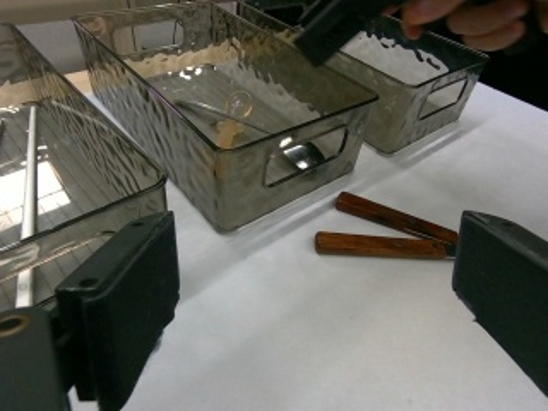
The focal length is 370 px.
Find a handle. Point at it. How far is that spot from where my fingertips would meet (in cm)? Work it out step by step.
Where the fingertips would meet: at (319, 230), depth ≈ 11.4 cm
Handle: at (334, 244), depth ≈ 26.8 cm
Ahead = object depth - fingertip depth = 26.8 - 11.4 = 15.4 cm
Right of the fingertips ≈ 2.4 cm
Down from the fingertips ≈ 2.0 cm
Straight-line distance = √(ahead² + right² + down²) = √(15.4² + 2.4² + 2.0²) = 15.7 cm
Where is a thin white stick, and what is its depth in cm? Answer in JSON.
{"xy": [24, 291], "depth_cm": 21.1}
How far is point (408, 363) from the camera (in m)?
0.220
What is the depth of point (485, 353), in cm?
23.0
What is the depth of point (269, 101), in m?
0.413
